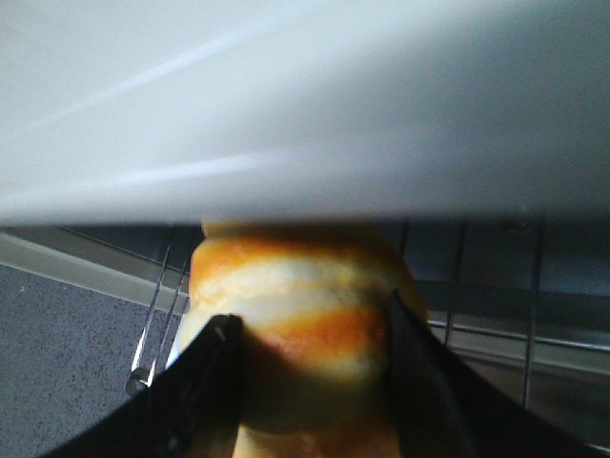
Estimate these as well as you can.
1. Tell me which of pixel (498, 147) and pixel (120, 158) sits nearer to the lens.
pixel (498, 147)
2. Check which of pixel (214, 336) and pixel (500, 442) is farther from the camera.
pixel (214, 336)
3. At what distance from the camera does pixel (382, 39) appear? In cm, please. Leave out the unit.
6.7
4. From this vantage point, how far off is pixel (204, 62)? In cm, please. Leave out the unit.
7.8
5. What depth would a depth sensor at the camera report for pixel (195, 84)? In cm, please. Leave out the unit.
8.1
